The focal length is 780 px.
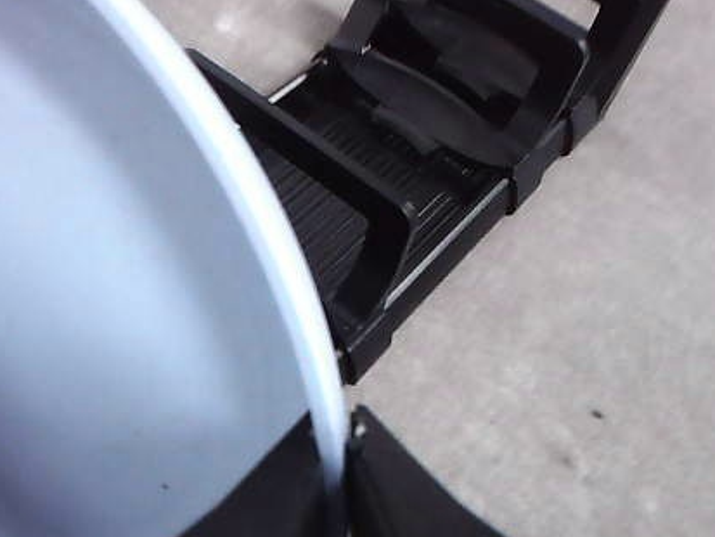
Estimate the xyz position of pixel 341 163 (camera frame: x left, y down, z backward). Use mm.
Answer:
(5, -34, -255)

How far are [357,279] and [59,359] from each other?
147 millimetres

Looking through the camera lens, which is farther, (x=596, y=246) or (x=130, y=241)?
(x=596, y=246)

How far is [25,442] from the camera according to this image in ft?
0.535

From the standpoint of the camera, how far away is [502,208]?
0.350 meters

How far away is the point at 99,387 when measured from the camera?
0.491 feet

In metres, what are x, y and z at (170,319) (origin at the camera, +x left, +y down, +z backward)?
(0.033, 0.009, -0.140)

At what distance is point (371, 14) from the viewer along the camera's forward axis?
37.0cm

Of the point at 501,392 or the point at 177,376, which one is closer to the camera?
the point at 177,376

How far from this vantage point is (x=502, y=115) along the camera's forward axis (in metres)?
0.355

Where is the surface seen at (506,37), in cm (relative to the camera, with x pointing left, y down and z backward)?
(-6.4, -10.0, -34.3)

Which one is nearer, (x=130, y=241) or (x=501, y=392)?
(x=130, y=241)

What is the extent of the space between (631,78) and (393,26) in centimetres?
14.1

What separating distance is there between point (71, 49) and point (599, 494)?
0.242m

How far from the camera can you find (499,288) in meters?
0.337

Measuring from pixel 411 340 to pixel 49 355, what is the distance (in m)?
0.185

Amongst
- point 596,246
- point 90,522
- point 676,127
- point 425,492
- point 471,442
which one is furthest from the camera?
point 676,127

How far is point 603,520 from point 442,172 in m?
0.155

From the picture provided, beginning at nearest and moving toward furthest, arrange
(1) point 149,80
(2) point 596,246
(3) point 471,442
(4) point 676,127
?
(1) point 149,80
(3) point 471,442
(2) point 596,246
(4) point 676,127

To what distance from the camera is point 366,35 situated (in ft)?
1.215

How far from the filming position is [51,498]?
16.5 centimetres

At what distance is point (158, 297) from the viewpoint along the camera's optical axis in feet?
0.457

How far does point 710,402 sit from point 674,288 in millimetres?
54
